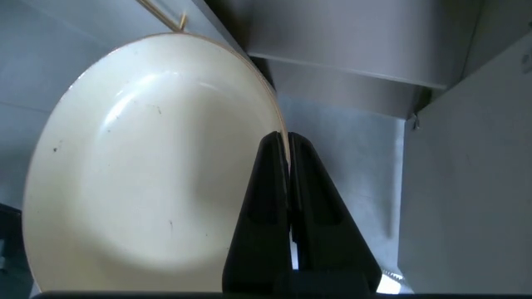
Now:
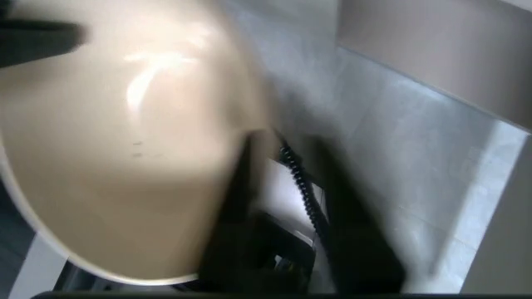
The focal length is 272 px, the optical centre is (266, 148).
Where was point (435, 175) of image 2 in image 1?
[370, 165]
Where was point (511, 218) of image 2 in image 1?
[407, 177]
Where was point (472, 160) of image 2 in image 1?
[390, 149]
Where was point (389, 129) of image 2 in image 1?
[332, 141]
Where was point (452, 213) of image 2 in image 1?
[389, 188]
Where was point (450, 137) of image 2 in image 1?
[372, 137]
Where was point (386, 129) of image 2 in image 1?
[330, 142]
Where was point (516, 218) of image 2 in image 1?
[408, 176]
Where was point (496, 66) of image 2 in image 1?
[372, 88]
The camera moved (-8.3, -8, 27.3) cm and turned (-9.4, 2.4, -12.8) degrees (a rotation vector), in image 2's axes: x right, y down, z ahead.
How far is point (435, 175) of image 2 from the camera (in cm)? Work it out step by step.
Match in image 1: (370, 165)
Lens distortion: small
Without the rotation = (370, 165) rotated by (9.4, -2.4, 12.8) degrees = (356, 142)
Shift in x = 356 - 435 = -79 px
Pixels from centre = 356 - 266 = 90 px
Depth = (focal length · move right - pixels from centre · move ahead) / shift = (272 · (-8.3) - 90 · 27.3) / (-79) = (-2257.6 - 2457) / (-79) = -4714.6 / (-79) = 59.7 cm
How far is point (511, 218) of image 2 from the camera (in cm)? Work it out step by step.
Match in image 1: (407, 177)
Lens distortion: small
Without the rotation = (407, 177) rotated by (9.4, -2.4, 12.8) degrees = (387, 161)
Shift in x = 387 - 511 = -124 px
Pixels from centre = 387 - 266 = 121 px
Depth = (focal length · move right - pixels from centre · move ahead) / shift = (272 · (-8.3) - 121 · 27.3) / (-124) = (-2257.6 - 3303.3) / (-124) = -5560.9 / (-124) = 44.8 cm
